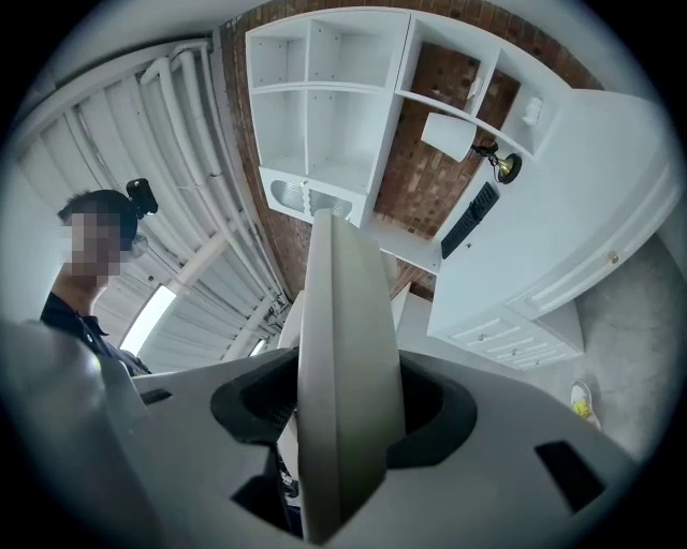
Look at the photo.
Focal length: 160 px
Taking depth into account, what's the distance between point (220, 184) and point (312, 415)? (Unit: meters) 1.706 m
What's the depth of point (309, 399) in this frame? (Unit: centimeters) 7.0 cm
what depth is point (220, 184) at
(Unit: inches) 44.0 in
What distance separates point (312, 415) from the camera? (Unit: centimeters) 6.5 cm
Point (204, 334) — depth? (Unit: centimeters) 198.8 cm
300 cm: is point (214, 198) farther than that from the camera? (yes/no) no
